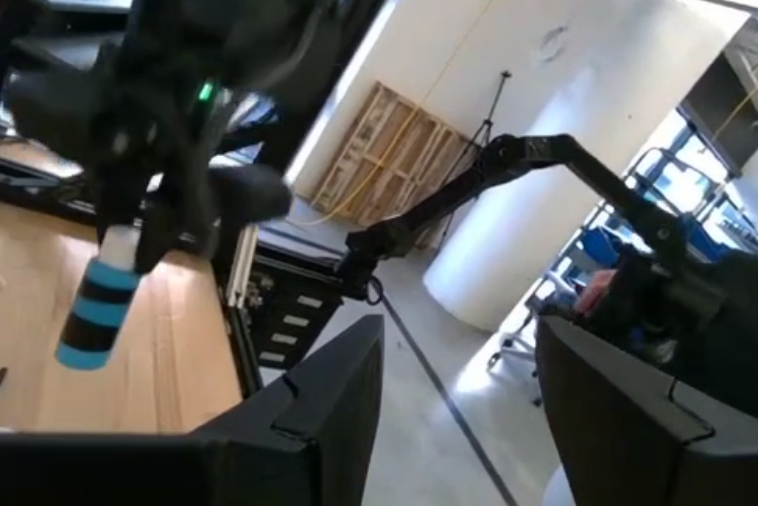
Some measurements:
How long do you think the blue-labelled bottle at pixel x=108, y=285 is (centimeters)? My estimate is 10.4 cm.
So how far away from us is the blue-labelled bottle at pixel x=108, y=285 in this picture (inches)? Somewhere near 13.3 in.
